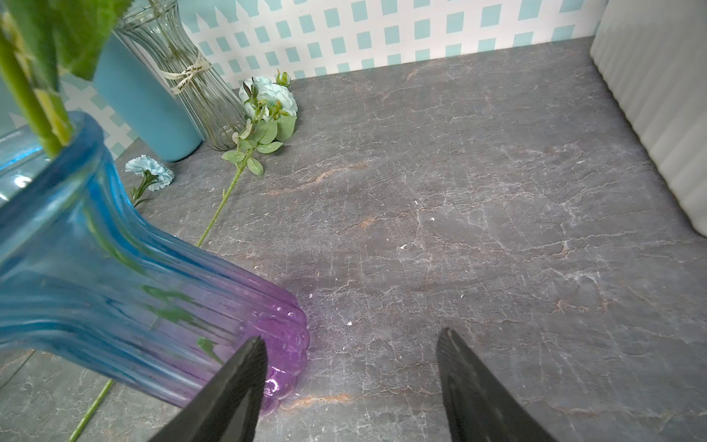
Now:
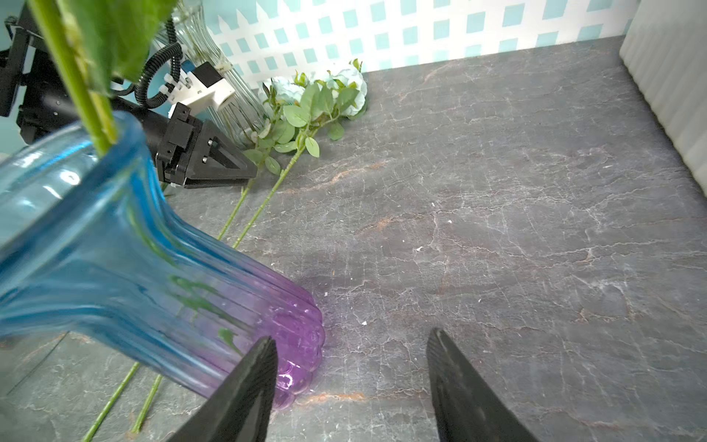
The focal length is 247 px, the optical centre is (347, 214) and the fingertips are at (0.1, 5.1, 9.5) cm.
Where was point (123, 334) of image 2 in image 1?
[88, 349]
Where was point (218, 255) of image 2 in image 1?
[194, 261]
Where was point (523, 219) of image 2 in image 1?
[503, 214]
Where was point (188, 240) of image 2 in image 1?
[158, 246]
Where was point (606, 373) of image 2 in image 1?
[581, 361]
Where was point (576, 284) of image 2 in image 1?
[552, 276]
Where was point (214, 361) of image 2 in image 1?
[193, 372]
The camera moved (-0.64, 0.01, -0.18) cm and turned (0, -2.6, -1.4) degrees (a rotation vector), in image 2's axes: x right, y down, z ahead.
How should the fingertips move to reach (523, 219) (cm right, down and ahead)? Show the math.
Match in image 1: (503, 214)
Lens distortion: small
With the camera's turn undone = (503, 214) rotated by (0, 2.6, 1.4) degrees = (519, 218)
Disparity in x = 519 - 523 = -4 px, too small to triangulate
Estimated depth ≈ 26.6 cm
Right of the camera = (x - centre x) * depth / focal length = (523 - 347) * 26.6 / 247 = 19.0 cm
Down from the camera = (y - centre y) * depth / focal length = (219 - 214) * 26.6 / 247 = 0.5 cm
Offset = (right, down, depth) - fingertips = (19.0, 0.5, 26.6) - (0.1, 5.1, 9.5) = (18.9, -4.6, 17.1) cm
Would the fingertips close on that exact spot? no
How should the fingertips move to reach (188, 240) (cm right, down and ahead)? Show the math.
Match in image 1: (158, 246)
Lens distortion: small
With the camera's turn undone = (158, 246) rotated by (0, 2.6, 1.4) degrees = (174, 241)
Disparity in x = 174 - 188 = -14 px
Pixels from centre = 174 - 347 = -173 px
Depth = (focal length * move right - pixels from centre * move ahead) / disparity = (247 * (-0.64) - (-173) * (-0.18)) / (-14) = (-158.08 - 31.14) / (-14) = -189.22 / (-14) = 13.5 cm
Right of the camera = (x - centre x) * depth / focal length = (188 - 347) * 13.5 / 247 = -8.7 cm
Down from the camera = (y - centre y) * depth / focal length = (240 - 214) * 13.5 / 247 = 1.4 cm
Offset = (right, down, depth) - fingertips = (-8.7, 1.4, 13.5) - (0.1, 5.1, 9.5) = (-8.8, -3.7, 4.0) cm
Would the fingertips close on that exact spot? no
